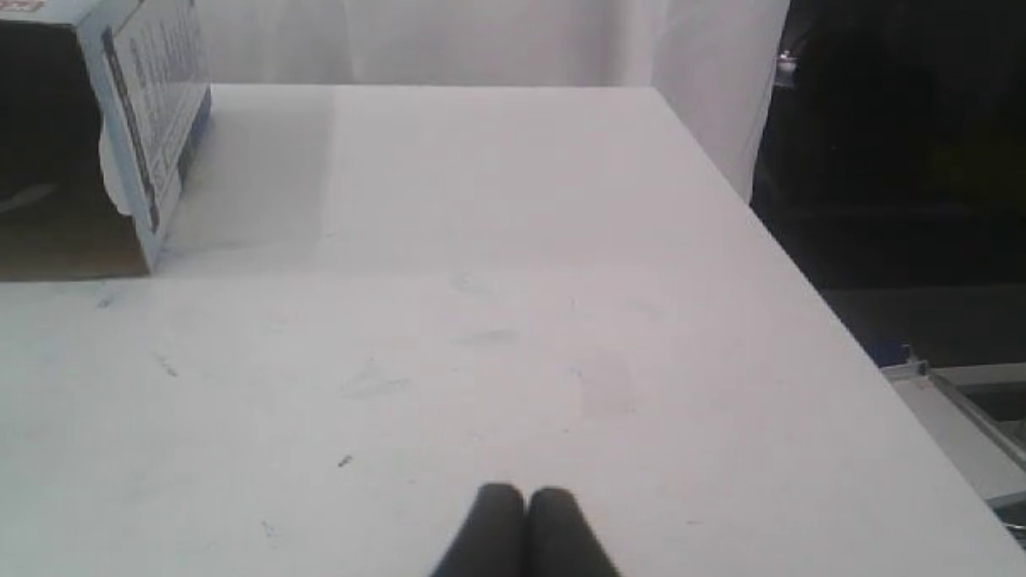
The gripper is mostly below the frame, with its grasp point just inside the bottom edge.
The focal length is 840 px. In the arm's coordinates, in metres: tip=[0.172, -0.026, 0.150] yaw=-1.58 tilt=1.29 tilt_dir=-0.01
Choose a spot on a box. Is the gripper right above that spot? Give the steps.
Box: at (104, 117)
Going straight down, the gripper lands: below the image
Error right in the image ≈ -0.197 m
Error up in the image ≈ 0.301 m
Image right, in the arm's axes = (cos(yaw), sin(yaw)) = (cos(-1.58), sin(-1.58)) = (-0.009, -1.000)
Image up, in the arm's axes = (-sin(yaw), cos(yaw)) = (1.000, -0.009)
Move = error right × image right + error up × image up = -0.197 × (-0.009, -1.000) + 0.301 × (1.000, -0.009) = (0.303, 0.194) m
Goal = tip + move = (0.172, -0.026) + (0.303, 0.194) = (0.475, 0.168) m
Length of the move = √(0.303² + 0.194²) = 0.360 m
Lined up (within 0.02 m)? 0.360 ≥ 0.02, so no
